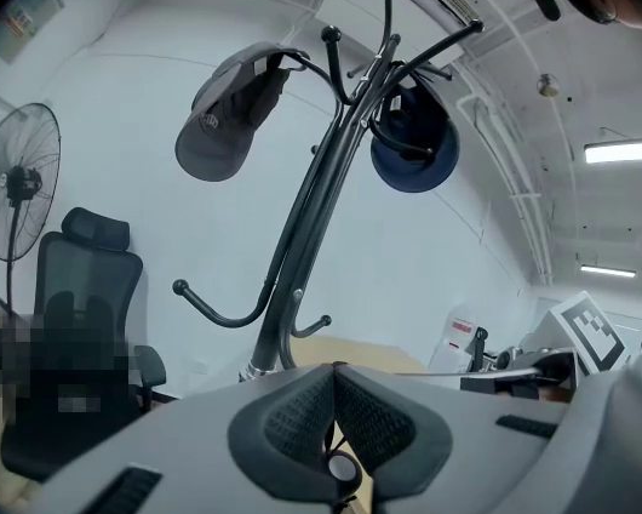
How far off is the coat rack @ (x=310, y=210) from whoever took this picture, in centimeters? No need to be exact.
~22 cm
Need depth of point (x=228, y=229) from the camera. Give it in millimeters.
~952 mm
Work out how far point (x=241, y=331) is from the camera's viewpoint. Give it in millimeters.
~997 mm
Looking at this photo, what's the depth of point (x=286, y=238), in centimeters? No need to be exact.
~22 cm
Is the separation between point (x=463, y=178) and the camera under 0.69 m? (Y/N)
N
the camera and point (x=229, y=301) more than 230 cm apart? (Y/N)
N
